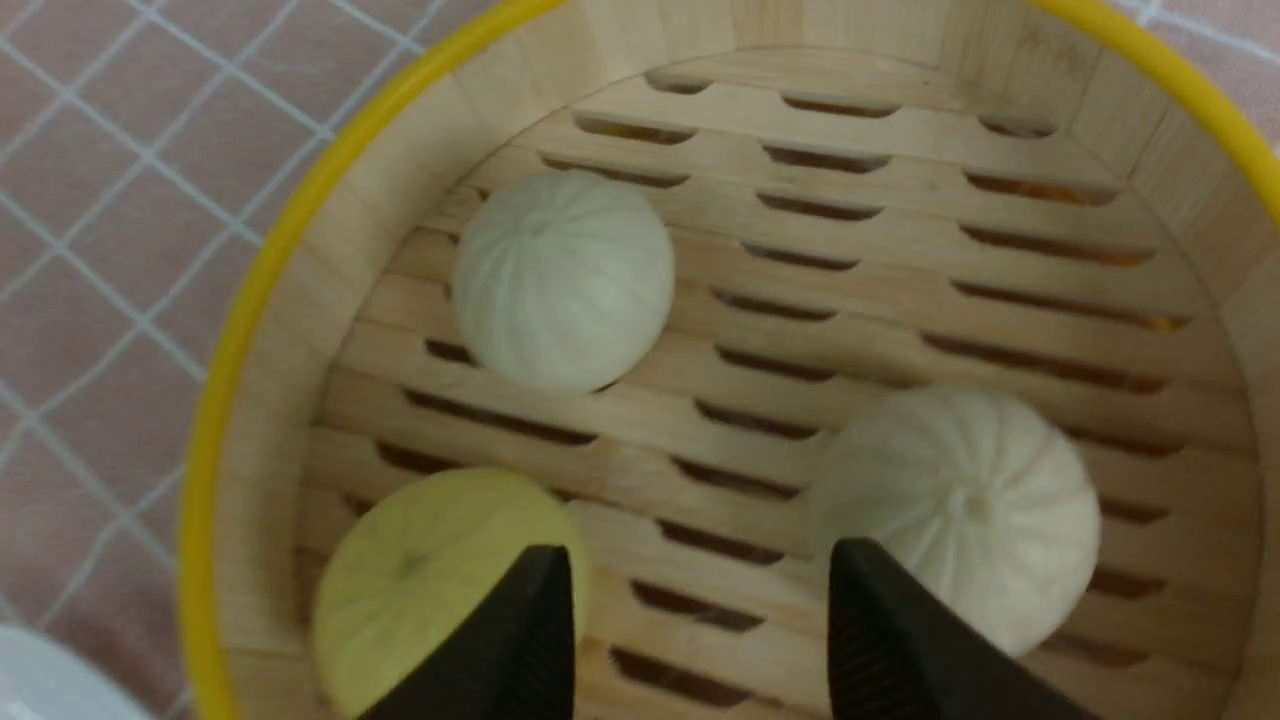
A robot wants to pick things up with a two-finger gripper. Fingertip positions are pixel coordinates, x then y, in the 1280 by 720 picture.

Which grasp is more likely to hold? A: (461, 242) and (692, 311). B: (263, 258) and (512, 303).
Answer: A

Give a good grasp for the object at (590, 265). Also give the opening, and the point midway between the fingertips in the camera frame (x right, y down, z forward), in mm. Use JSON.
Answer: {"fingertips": [[432, 371], [707, 208]], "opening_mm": 76, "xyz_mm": [-21, -21, 217]}

